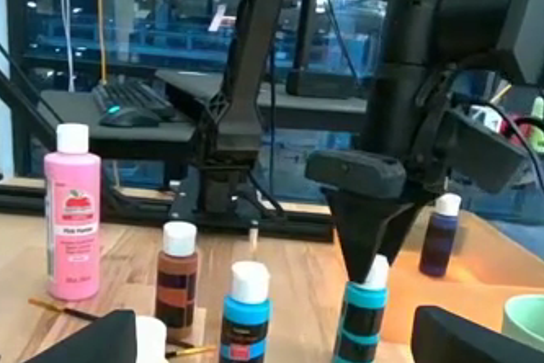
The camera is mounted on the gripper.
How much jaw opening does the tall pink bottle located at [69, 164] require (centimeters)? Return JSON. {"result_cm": 4.6}
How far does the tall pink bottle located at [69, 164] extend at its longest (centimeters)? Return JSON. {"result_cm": 16.4}
